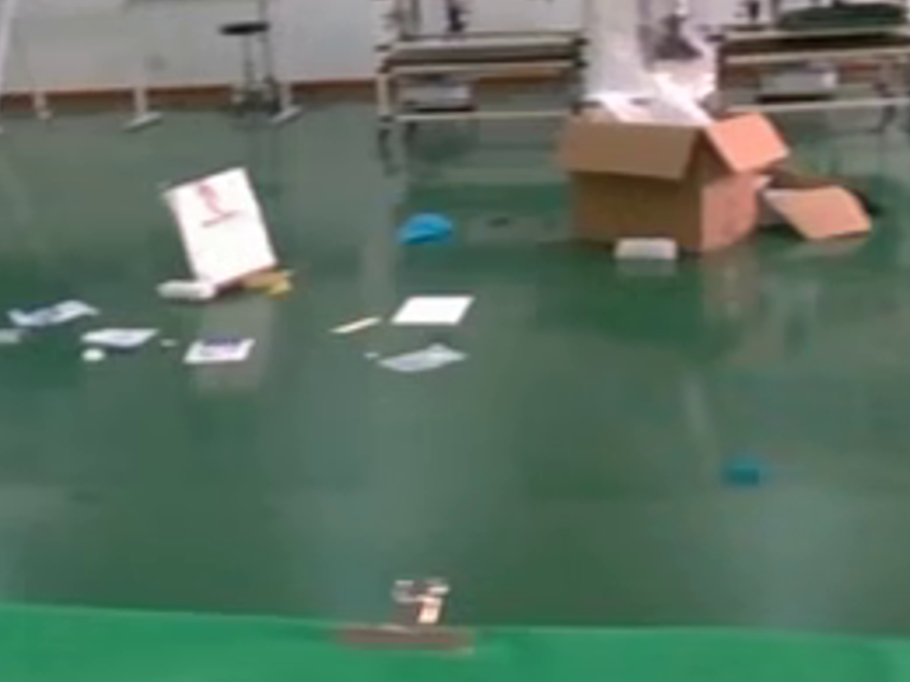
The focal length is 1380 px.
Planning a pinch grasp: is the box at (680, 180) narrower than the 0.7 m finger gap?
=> yes
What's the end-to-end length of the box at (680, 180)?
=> 0.60 m
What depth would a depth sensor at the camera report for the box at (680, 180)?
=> 4.21 m
